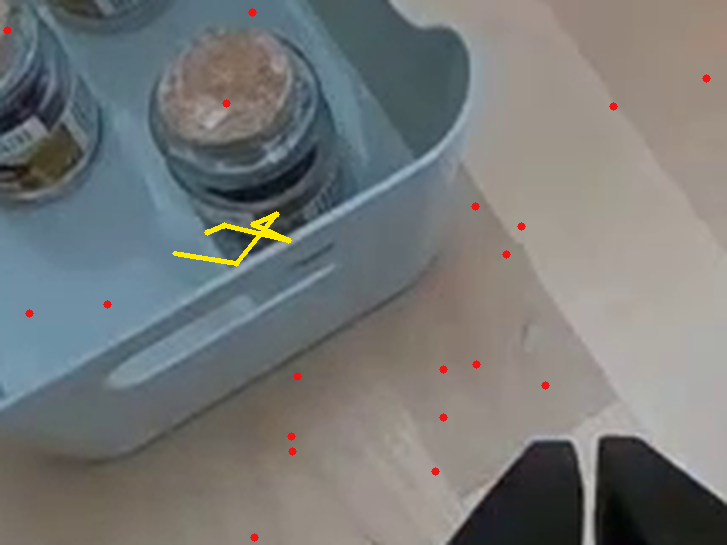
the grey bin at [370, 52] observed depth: 0.287 m
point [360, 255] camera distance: 0.241 m
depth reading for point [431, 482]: 0.272 m
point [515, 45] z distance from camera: 0.312 m
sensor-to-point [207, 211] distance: 0.264 m
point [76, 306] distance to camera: 0.295 m
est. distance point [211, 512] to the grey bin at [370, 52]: 0.124 m
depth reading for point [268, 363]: 0.277 m
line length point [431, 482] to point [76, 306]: 0.104 m
